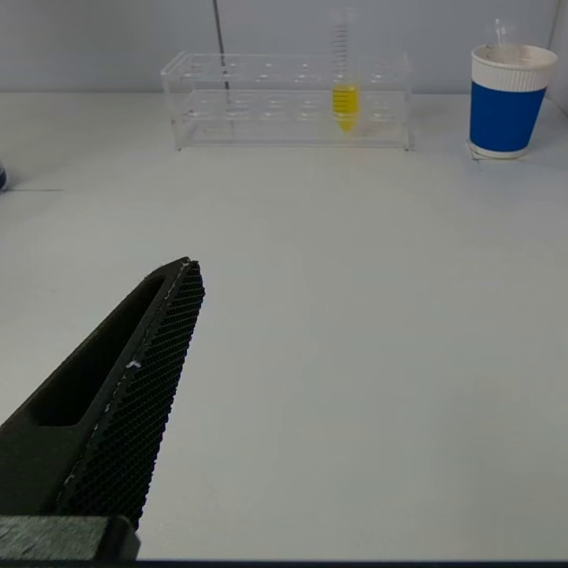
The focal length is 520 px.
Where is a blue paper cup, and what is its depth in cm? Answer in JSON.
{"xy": [508, 84], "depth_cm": 44.9}
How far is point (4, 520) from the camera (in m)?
0.061
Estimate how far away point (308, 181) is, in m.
0.462
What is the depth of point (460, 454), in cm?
24.4
